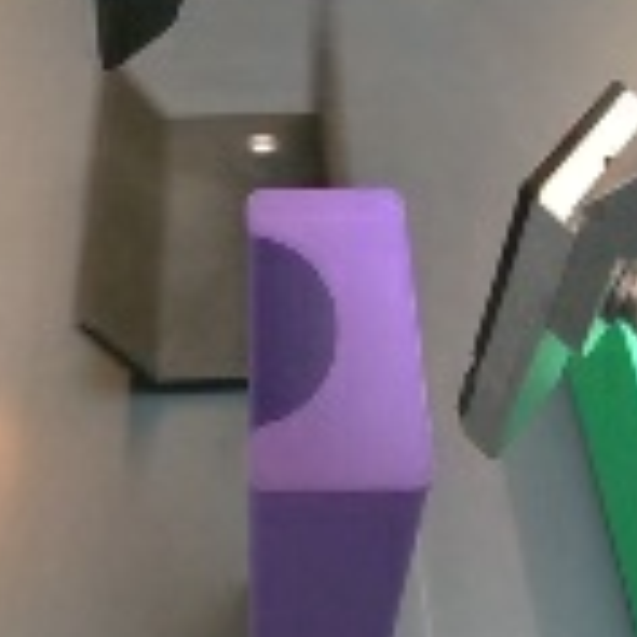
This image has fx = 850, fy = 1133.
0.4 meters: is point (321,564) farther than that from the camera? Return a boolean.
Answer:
False
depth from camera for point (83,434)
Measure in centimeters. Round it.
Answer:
33
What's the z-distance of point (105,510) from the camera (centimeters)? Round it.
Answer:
32
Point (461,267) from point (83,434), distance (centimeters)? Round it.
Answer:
18
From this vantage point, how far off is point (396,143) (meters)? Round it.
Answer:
0.42
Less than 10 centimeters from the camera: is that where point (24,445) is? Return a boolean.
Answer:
False
